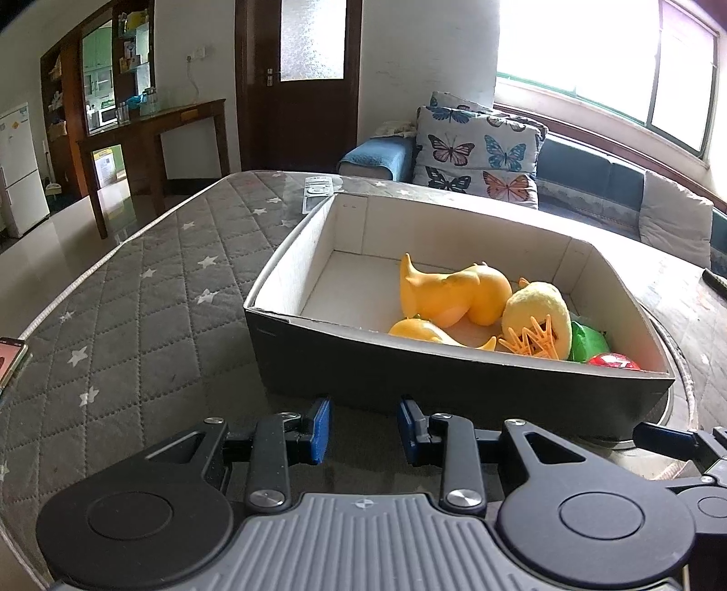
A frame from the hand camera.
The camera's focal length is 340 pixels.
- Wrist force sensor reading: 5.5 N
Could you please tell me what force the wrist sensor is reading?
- It reads 5.5 N.
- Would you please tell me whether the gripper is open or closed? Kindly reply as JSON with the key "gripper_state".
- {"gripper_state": "open"}
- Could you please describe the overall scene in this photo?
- A black-sided box with a pale interior sits on a table with a grey quilted, star-patterned cover, and it holds several yellow-orange items along with something green and something red. The black gripper is in the foreground. Behind the table are a blue sofa with cushions, a bright window, a dark door with a glass panel, and a doorway area with a white fridge to the left.
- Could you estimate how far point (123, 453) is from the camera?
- 164 millimetres
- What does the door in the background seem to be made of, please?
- It seems to be made of dark wood with a textured glass panel.
